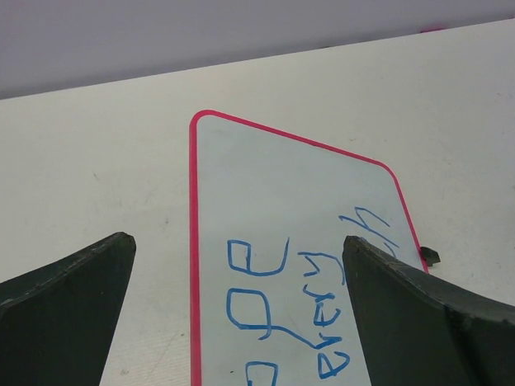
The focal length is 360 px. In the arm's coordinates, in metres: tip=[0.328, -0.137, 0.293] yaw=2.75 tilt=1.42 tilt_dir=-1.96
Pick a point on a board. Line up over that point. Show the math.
Board: at (287, 194)
Where the gripper would land: (244, 317)
Error right in the picture ≈ 0.039 m
Error up in the picture ≈ 0.124 m
Picture right, in the arm's axes = (cos(yaw), sin(yaw)) = (cos(2.75), sin(2.75)) = (-0.924, 0.382)
Picture up, in the arm's axes = (-sin(yaw), cos(yaw)) = (-0.382, -0.924)
Move = error right × picture right + error up × picture up = 0.039 × (-0.924, 0.382) + 0.124 × (-0.382, -0.924) = (-0.083, -0.100) m
Target = tip + move = (0.328, -0.137) + (-0.083, -0.100) = (0.245, -0.237) m
Length of the move = √((-0.083)² + (-0.100)²) = 0.130 m
Lined up to begin with (within 0.02 m)? 0.130 ≥ 0.02, so no
